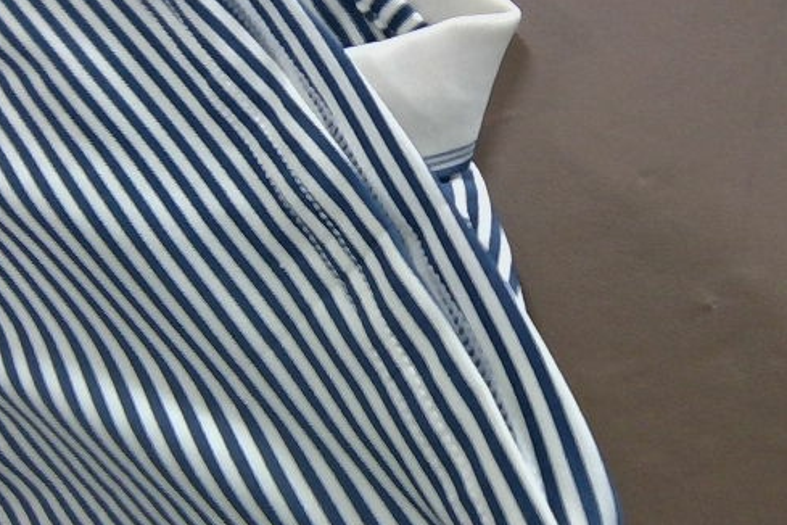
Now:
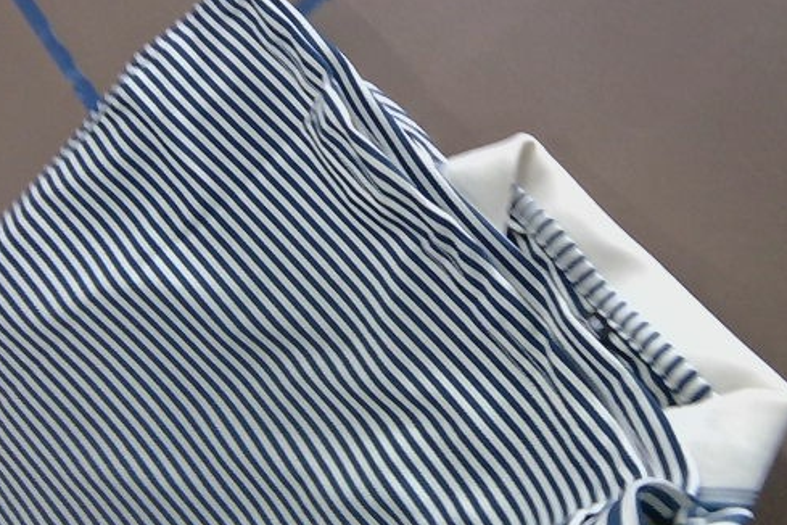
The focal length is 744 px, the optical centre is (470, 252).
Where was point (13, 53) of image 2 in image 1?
out of view
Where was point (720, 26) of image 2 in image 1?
out of view
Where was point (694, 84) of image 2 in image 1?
out of view
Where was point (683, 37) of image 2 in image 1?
out of view
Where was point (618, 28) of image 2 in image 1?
out of view
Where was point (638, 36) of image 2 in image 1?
out of view
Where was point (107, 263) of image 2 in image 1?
out of view
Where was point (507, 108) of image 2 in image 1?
out of view
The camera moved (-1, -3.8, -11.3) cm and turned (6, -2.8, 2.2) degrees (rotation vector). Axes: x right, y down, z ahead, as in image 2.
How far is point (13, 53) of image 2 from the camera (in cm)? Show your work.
Match in image 1: out of view, so can't triangulate
Depth: about 40.0 cm
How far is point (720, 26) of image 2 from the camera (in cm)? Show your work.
Match in image 1: out of view, so can't triangulate
Depth: about 31.6 cm
